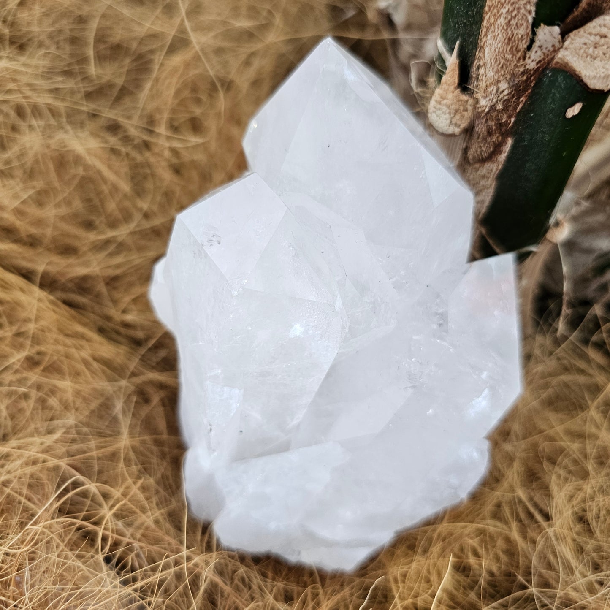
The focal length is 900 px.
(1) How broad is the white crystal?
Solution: 6.3 cm
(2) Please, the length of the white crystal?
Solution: 9.0 cm
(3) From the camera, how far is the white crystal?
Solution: 14.7 cm
